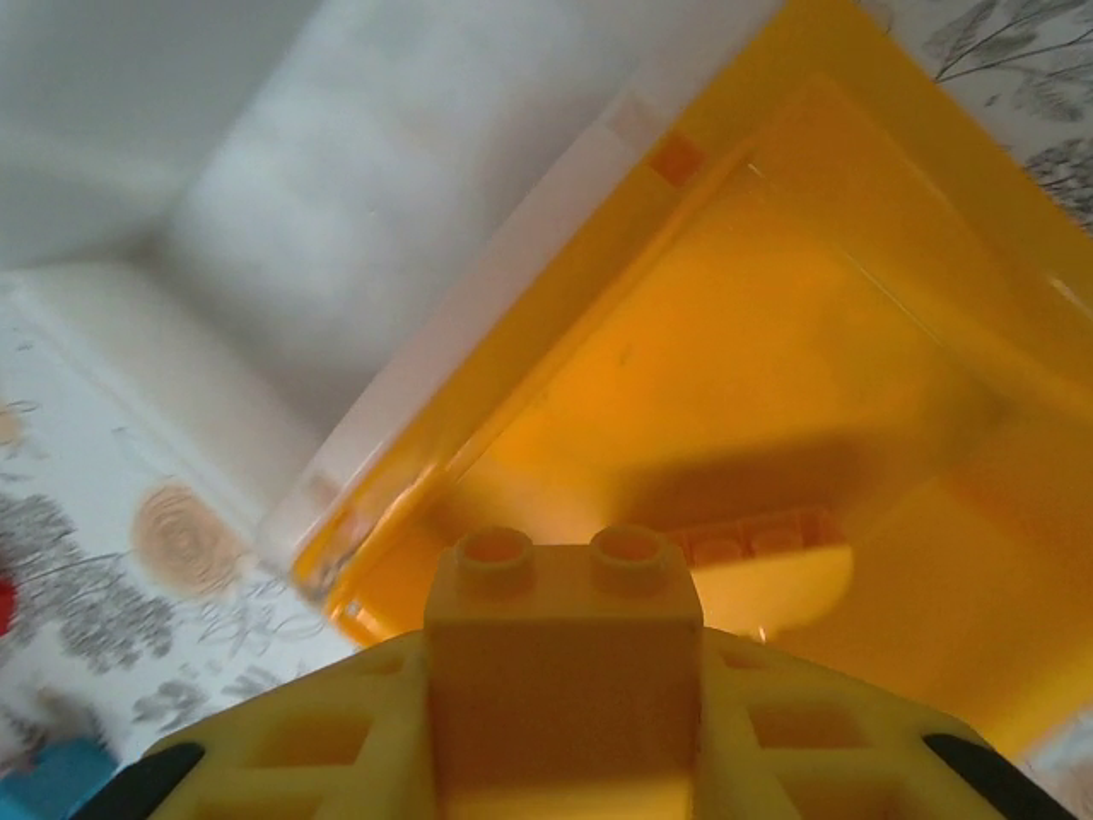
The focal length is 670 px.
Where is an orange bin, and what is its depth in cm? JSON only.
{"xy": [822, 315], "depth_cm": 18.2}
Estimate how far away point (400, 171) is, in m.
0.193
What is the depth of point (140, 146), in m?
0.179
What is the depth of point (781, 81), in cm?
10.6
